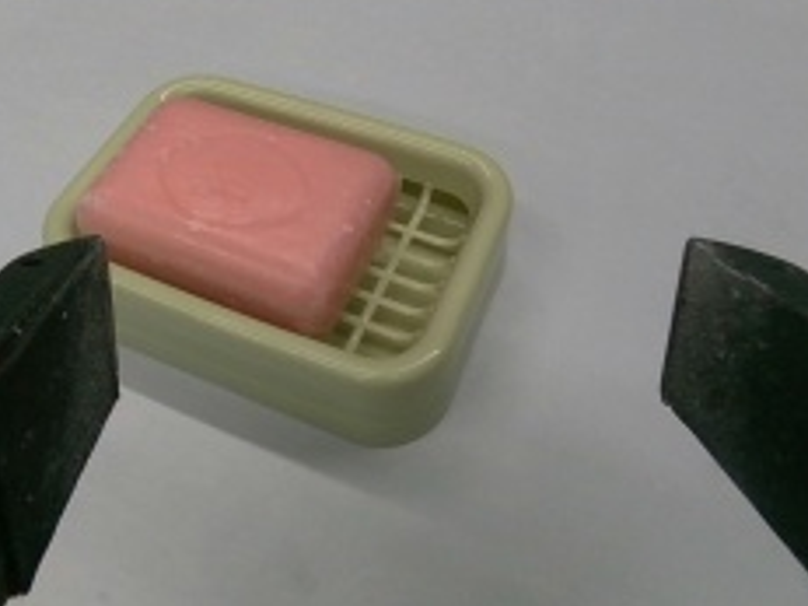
**Question:** From the viewpoint of someone standing in front of the camera but facing toward the lens, on which side, right or left, does the pink soap bar @ (239,208) sit relative to the slatted grid @ (393,303)?
**Answer:** Right

**Question:** Asked to hand over the left-hand one of the two as seen in the picture, which would you give, the pink soap bar @ (239,208) or the slatted grid @ (393,303)?
**Answer:** The pink soap bar

